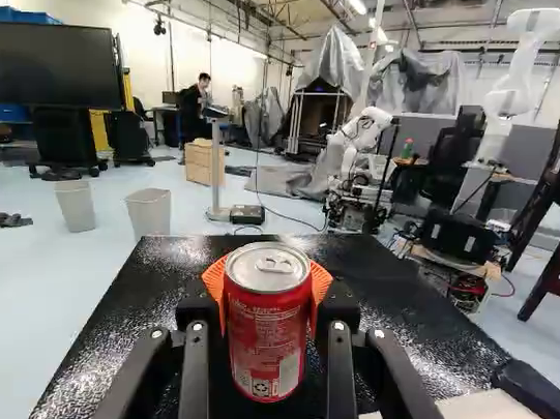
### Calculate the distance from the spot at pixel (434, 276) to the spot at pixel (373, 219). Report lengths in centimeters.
84 cm.

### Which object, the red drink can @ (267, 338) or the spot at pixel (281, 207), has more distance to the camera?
The spot at pixel (281, 207).

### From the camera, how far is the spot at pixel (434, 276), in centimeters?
149 cm.

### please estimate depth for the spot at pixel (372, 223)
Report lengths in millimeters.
2284 mm.

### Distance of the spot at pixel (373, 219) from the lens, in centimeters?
227 cm.

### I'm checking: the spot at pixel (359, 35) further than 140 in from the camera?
Yes.

